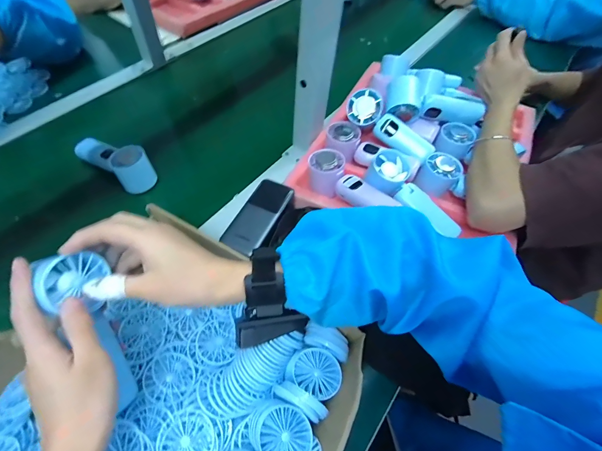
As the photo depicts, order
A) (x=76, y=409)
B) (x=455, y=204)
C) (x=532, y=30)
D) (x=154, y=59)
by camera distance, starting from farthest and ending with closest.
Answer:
(x=532, y=30)
(x=154, y=59)
(x=455, y=204)
(x=76, y=409)

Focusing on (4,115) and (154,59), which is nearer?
(4,115)

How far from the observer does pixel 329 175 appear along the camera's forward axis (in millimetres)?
445

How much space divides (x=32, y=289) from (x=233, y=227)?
0.711 feet

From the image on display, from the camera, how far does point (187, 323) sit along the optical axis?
36.0 centimetres

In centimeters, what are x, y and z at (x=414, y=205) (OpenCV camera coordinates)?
(15.4, -2.7, 42.8)

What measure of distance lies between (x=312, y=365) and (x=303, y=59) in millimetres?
398

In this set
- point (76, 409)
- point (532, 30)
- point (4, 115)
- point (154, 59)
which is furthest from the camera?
point (532, 30)

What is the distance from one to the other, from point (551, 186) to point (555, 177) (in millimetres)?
11

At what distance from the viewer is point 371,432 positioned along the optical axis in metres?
0.31

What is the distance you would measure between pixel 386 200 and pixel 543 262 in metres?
0.37

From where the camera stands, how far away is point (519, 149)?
1.679 ft

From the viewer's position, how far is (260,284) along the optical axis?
0.26 m

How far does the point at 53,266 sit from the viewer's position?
0.770 feet

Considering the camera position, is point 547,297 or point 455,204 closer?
point 547,297

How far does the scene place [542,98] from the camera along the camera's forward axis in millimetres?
673

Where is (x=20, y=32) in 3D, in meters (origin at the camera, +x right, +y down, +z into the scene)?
(-0.540, -0.371, 0.573)

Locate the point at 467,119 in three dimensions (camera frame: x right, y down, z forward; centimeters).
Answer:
(26.9, -17.0, 51.7)

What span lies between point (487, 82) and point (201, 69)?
0.91 metres

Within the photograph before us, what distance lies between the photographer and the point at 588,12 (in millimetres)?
777

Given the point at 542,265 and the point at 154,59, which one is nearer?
the point at 542,265

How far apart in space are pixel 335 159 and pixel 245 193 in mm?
159

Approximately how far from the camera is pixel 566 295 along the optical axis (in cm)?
60.3
